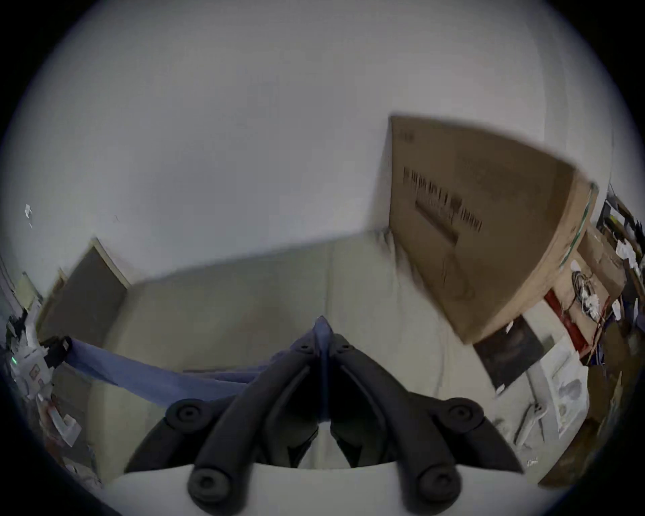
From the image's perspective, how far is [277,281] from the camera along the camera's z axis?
64.0 centimetres

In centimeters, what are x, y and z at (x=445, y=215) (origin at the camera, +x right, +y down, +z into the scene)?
(32.0, -11.1, 42.1)

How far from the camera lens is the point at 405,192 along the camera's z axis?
23.78 inches

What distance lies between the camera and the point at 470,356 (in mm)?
351

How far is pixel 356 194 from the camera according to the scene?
71.6 cm

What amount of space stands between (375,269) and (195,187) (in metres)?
0.715

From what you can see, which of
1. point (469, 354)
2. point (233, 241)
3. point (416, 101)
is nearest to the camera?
point (469, 354)

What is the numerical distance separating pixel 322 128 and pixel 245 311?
64.4 cm

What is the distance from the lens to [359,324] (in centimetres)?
48.5

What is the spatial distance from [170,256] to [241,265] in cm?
38.9

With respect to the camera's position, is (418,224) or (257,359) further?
(418,224)

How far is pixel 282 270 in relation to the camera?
683 mm

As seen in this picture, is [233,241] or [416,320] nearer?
[416,320]

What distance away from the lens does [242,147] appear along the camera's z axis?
531 millimetres

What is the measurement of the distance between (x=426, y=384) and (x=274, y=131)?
823mm

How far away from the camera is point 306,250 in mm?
752

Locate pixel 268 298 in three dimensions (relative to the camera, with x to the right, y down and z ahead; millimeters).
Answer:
(-172, 128, 587)

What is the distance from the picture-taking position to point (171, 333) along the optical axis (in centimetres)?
49.9

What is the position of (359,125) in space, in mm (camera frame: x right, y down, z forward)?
(129, -457, 545)

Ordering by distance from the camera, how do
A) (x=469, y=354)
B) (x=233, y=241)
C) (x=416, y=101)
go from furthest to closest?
(x=233, y=241)
(x=416, y=101)
(x=469, y=354)

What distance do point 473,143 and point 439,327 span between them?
454 millimetres

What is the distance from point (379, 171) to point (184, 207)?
779 millimetres
